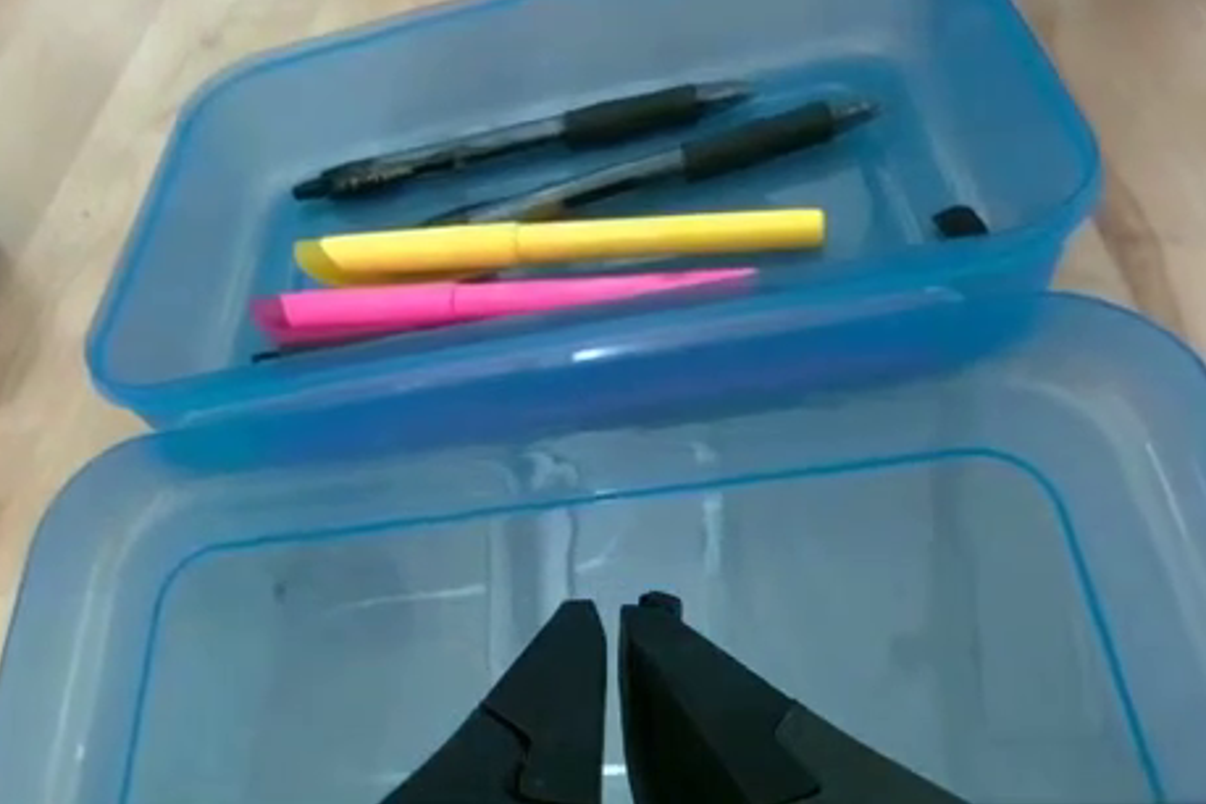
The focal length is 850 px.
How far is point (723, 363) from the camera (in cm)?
18.1
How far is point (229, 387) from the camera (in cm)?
19.7
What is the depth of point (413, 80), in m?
0.286
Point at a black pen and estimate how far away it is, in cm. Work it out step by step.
Pixel: (613, 122)
Edges: (295, 196), (748, 89)
Apparent span = sqrt((748 - 295)^2 + (196 - 89)^2) = 465 px
True span ≈ 15.0 cm
Distance = focal length * true span / apparent span = 850 * 15.0 / 465 = 27.4 cm
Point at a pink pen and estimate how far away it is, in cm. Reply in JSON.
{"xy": [350, 311], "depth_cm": 23.5}
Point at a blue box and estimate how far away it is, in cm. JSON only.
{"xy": [976, 140], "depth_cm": 21.3}
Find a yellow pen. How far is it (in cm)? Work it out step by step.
Pixel: (455, 248)
Edges: (298, 263), (824, 220)
Apparent span = sqrt((824 - 298)^2 + (263 - 220)^2) = 528 px
True span ≈ 14.5 cm
Distance = focal length * true span / apparent span = 850 * 14.5 / 528 = 23.3 cm
